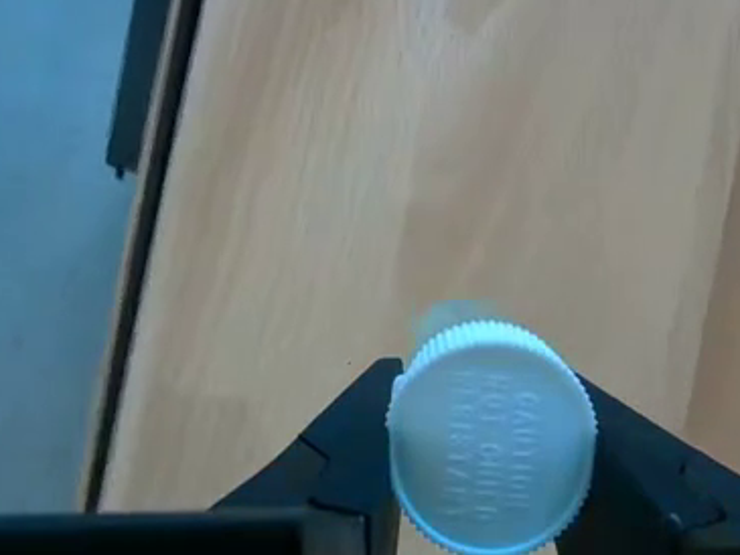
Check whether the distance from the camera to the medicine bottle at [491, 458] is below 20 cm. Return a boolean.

true

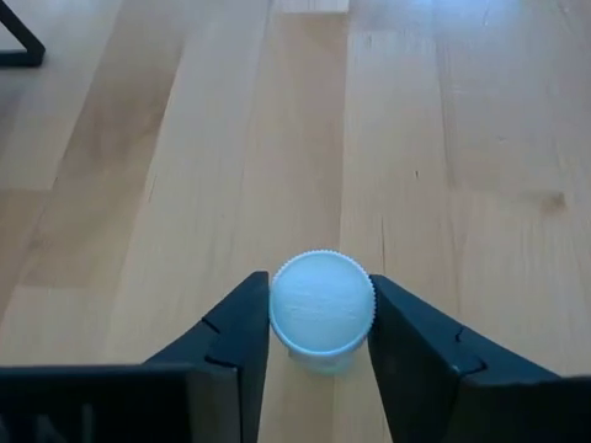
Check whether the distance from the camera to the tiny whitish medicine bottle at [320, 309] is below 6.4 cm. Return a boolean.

false

